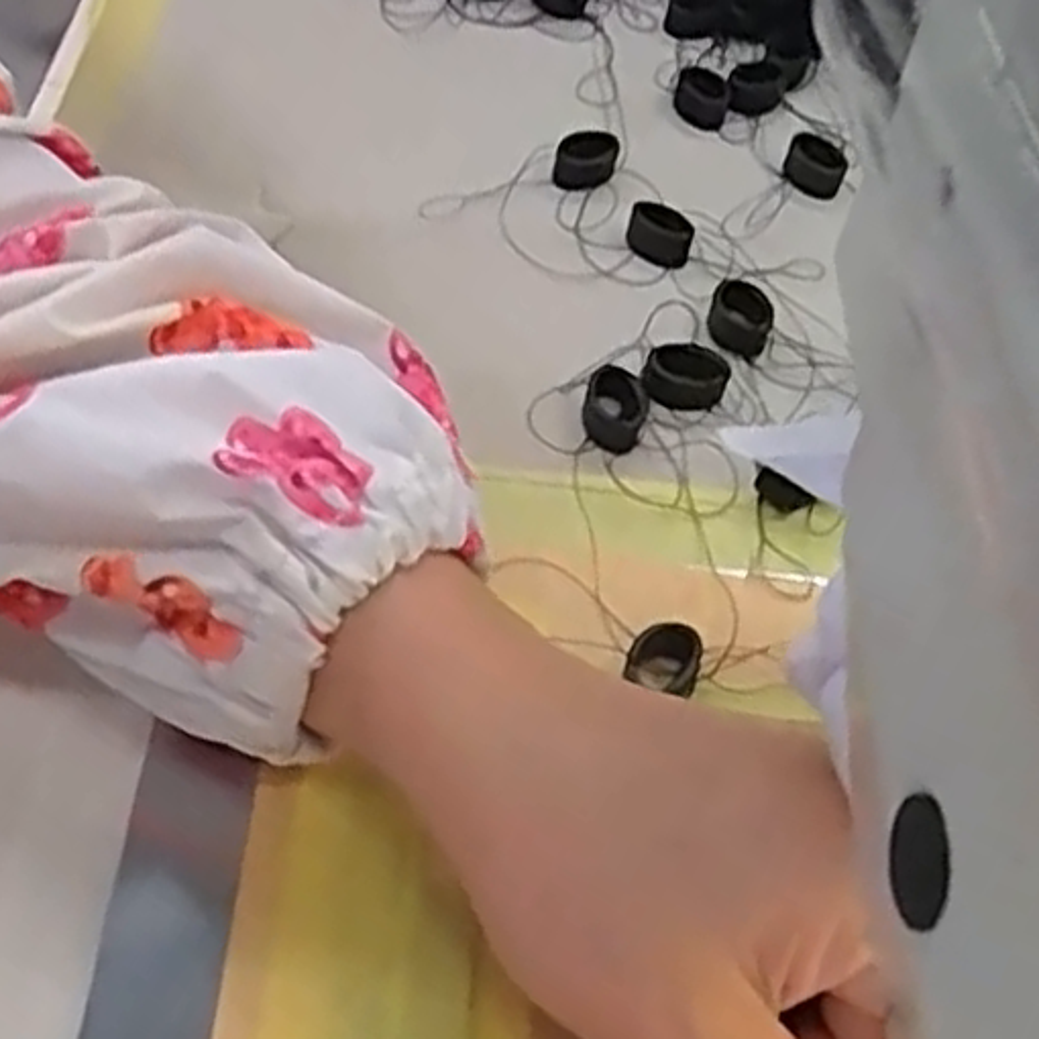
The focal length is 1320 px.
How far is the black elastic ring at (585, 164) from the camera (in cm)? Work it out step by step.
Edges: (553, 159), (618, 159)
Physical size ≈ 1.9 cm
Size in the image = 618 - 553 = 65 px
Depth = focal length * physical size / size in the image = 1320 * 1.9 / 65 = 38.6 cm
